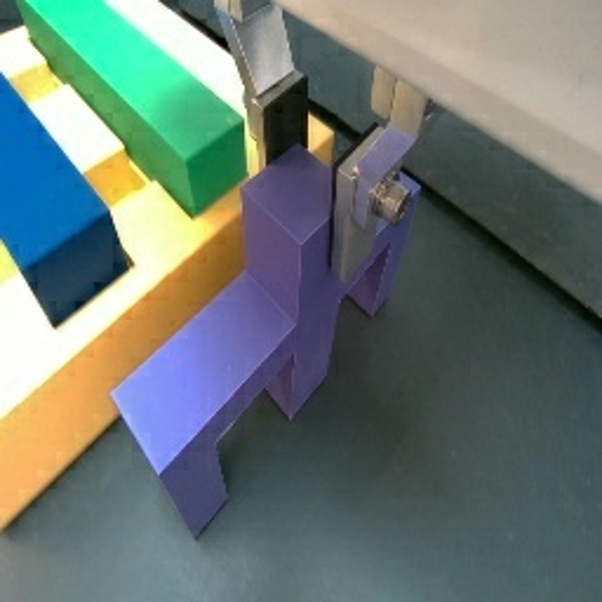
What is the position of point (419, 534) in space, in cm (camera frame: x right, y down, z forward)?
(6.1, 8.5, 17.6)

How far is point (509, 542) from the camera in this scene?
0.579 ft

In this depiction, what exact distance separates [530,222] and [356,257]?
0.560 ft

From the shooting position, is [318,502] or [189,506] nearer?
[189,506]

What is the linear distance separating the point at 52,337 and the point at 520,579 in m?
0.225

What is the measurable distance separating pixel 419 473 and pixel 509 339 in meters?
0.096

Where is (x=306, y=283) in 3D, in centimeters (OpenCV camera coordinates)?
(0.5, -0.5, 14.8)

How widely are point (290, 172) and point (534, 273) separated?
0.205m

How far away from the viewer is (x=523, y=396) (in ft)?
0.699

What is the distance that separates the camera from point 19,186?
156 mm

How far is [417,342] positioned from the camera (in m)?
0.227

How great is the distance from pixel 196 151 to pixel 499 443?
0.643ft

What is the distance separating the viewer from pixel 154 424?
134 mm

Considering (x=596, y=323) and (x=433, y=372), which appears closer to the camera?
(x=433, y=372)

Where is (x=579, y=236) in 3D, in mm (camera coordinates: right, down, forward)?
(185, -31, 235)

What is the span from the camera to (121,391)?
5.46 inches

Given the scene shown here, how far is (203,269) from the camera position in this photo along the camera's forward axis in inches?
7.55

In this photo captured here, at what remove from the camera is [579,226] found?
235 millimetres

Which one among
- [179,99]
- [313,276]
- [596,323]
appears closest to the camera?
[313,276]

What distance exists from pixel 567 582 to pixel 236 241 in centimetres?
20.4

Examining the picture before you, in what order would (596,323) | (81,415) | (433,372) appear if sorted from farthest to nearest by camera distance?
(596,323)
(433,372)
(81,415)

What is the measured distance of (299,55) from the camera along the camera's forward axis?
0.334m

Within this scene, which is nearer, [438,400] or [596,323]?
[438,400]
